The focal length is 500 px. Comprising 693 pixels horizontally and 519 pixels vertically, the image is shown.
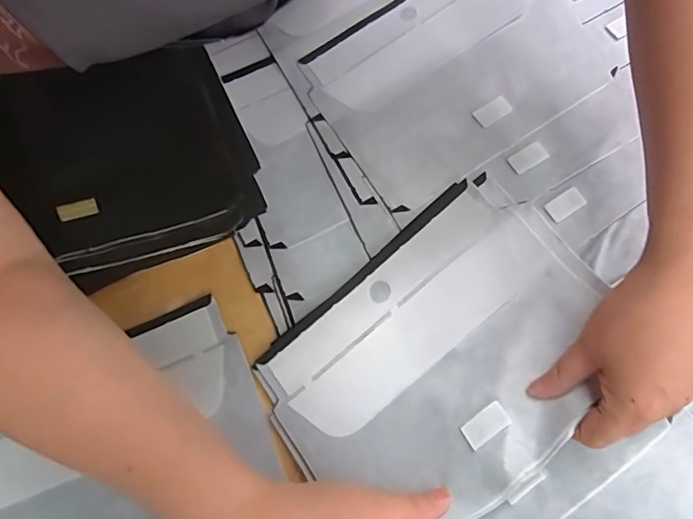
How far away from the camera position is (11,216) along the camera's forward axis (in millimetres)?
333

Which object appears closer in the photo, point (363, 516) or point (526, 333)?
point (363, 516)

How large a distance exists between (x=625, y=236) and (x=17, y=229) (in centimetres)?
43.6

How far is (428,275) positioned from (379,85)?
191 millimetres

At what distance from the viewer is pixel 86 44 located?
27.5 centimetres

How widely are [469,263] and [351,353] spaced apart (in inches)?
4.76

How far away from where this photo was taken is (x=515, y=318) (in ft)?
1.221

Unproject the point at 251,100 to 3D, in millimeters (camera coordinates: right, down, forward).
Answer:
(-91, -160, 498)

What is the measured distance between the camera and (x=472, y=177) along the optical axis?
417 mm

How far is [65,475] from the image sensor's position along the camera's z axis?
0.438 m

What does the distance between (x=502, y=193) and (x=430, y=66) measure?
0.147 meters

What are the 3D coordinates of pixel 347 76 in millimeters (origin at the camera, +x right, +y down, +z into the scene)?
(3, -177, 470)

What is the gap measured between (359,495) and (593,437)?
5.97 inches

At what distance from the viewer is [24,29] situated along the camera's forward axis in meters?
0.245

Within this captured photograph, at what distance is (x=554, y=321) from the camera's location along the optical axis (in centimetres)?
36.4

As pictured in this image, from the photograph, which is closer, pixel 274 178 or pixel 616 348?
pixel 616 348

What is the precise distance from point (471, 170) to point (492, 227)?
0.192 feet

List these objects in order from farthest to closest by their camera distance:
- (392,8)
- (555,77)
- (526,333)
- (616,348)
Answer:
(392,8)
(555,77)
(526,333)
(616,348)

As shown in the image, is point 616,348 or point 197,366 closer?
point 616,348

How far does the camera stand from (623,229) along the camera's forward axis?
38.6 centimetres

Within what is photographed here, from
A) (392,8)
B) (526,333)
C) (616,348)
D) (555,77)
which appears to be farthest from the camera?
(392,8)

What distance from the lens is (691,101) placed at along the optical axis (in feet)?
0.811

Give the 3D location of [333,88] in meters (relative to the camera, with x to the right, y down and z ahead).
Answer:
(-0.009, -0.165, 0.469)
